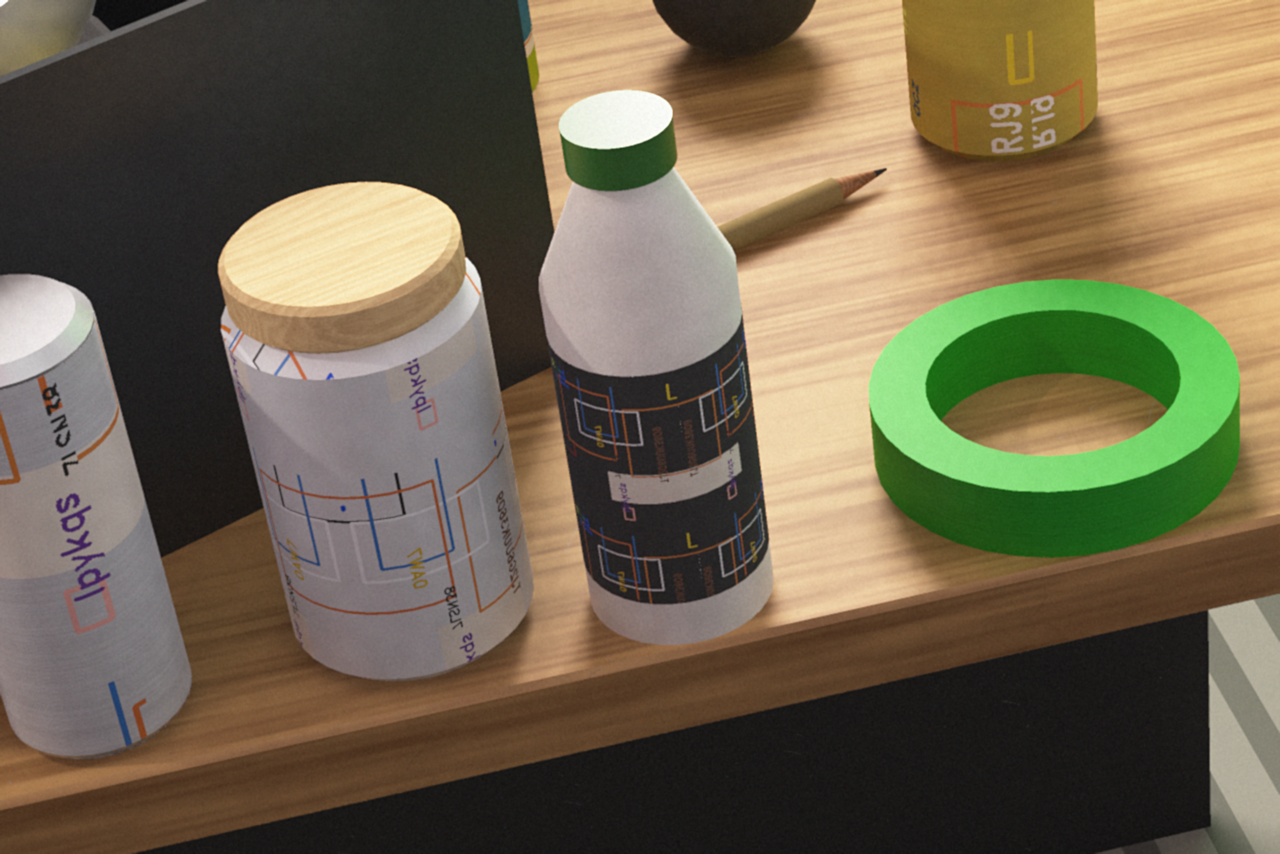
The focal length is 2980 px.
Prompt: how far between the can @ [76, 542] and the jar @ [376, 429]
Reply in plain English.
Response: Looks like 8.6 cm.

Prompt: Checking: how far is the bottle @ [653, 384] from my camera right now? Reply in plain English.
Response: Roughly 79.7 cm from the viewpoint.

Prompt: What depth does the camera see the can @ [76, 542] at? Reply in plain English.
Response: Roughly 79.4 cm from the viewpoint.

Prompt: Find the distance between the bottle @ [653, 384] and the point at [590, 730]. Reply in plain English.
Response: approx 11.6 cm

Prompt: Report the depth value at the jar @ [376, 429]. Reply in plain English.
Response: 79.3 cm.

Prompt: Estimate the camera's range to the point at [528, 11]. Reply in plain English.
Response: 111.6 cm from the camera.

